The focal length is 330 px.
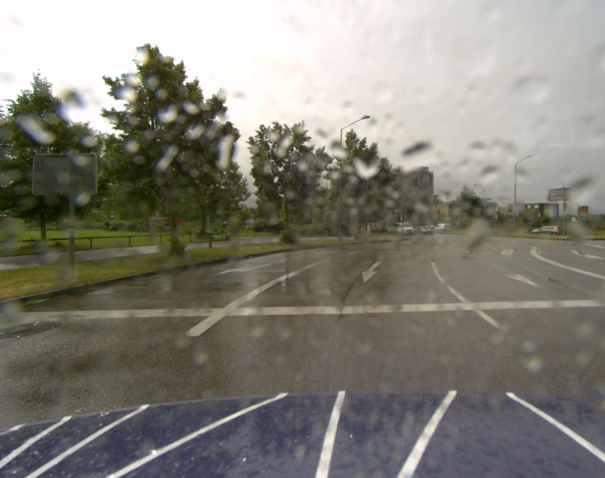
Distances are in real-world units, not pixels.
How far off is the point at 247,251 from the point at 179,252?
17.0 feet

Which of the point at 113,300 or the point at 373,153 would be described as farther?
the point at 373,153

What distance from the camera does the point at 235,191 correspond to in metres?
28.0

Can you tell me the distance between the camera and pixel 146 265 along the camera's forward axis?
13949 millimetres

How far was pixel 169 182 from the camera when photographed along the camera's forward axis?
57.1 feet

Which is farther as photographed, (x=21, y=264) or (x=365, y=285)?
(x=21, y=264)

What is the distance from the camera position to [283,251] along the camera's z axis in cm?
1945

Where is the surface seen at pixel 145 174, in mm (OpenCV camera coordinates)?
(-6579, -2784, 14972)

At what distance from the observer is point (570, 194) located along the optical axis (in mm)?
27614

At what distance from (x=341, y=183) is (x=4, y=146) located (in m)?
21.5

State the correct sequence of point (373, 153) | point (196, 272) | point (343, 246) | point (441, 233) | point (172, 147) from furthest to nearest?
point (441, 233)
point (373, 153)
point (343, 246)
point (172, 147)
point (196, 272)

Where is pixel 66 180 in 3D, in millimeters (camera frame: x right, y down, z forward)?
(-6254, -1593, 9709)

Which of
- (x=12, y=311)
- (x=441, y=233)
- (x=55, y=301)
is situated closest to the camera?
(x=12, y=311)

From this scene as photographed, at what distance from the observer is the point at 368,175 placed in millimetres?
29506

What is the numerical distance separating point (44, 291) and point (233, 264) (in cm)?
699

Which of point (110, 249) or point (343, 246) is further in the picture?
point (343, 246)

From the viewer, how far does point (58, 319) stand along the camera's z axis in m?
6.54

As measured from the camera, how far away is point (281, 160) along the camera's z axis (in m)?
23.2

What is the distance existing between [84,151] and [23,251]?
5.84 m

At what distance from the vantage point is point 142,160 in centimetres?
1311

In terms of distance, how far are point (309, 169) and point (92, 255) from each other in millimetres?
12668

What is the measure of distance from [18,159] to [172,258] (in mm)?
11769

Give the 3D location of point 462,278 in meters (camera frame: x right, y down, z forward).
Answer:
(4.89, 1.18, 9.42)
